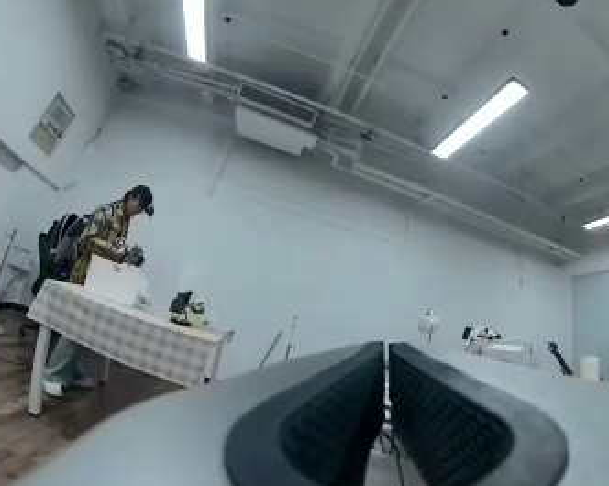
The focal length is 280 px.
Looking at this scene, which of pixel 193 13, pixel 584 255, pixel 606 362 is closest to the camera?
pixel 193 13

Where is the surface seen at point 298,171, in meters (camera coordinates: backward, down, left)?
(-3.645, -0.942, 0.105)

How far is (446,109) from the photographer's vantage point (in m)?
2.860

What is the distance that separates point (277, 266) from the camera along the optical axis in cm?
335.4

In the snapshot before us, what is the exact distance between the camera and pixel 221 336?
5.442 ft

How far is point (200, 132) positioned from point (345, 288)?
272.5 cm

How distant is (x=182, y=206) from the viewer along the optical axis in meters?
3.294

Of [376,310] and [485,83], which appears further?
[376,310]

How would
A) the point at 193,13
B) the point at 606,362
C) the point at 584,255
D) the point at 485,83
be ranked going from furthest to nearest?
the point at 584,255 → the point at 606,362 → the point at 485,83 → the point at 193,13

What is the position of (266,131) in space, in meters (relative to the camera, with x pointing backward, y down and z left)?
(-3.175, -1.300, 0.482)

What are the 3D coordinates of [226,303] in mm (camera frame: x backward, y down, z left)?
(-3180, 674, 877)

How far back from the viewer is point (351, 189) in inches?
146.57

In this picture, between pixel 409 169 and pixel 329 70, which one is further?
pixel 409 169

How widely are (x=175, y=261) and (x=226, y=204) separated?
0.874 meters

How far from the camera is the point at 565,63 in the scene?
1.589m

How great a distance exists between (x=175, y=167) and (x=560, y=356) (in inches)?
247.33

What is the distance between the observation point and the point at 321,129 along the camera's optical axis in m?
3.252

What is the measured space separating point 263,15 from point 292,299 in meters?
3.078

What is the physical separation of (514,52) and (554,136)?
157.1 cm

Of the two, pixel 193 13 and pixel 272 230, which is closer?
pixel 193 13

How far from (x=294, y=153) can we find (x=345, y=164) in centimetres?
69.0

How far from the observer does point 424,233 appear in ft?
12.406

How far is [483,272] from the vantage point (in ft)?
12.456
